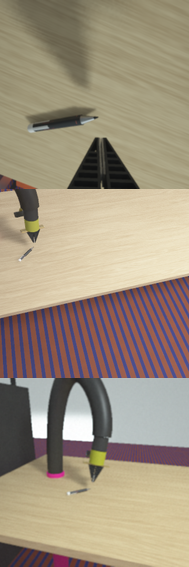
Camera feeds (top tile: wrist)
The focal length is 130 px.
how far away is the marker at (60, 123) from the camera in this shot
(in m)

Estimated at 0.156 meters.

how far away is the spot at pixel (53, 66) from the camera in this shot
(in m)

Estimated at 0.128 meters.

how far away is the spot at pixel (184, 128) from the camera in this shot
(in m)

Estimated at 0.140 meters.

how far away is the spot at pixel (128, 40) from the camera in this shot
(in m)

Estimated at 0.103 meters.

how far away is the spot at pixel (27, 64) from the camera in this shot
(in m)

Estimated at 0.132 meters.

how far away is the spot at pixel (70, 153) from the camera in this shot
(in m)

Estimated at 0.209 meters.

